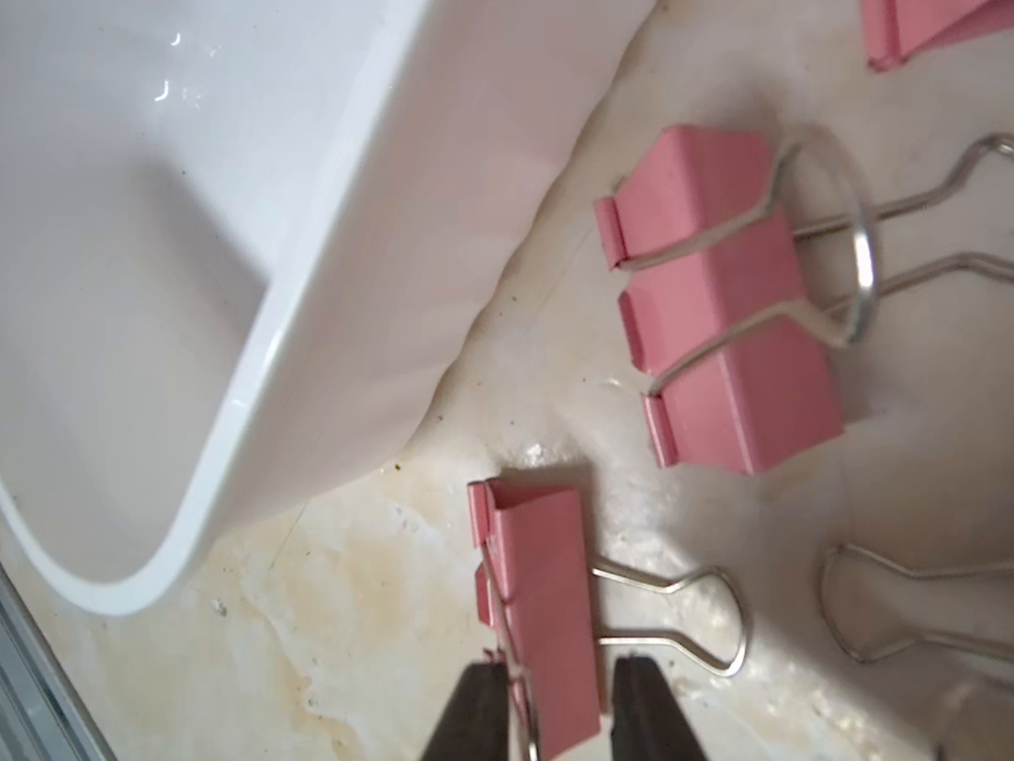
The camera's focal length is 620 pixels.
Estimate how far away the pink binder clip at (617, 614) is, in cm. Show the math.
Physical span: about 4.8 cm
Endpoints: (500, 647), (734, 583)
Span in pixels = sqrt((734 - 500)^2 + (647 - 583)^2) = 243 px
Depth = focal length * physical span / span in pixels = 620 * 4.8 / 243 = 12.2 cm
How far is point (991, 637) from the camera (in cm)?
9.9
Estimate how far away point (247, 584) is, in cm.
20.1
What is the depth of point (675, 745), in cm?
7.6
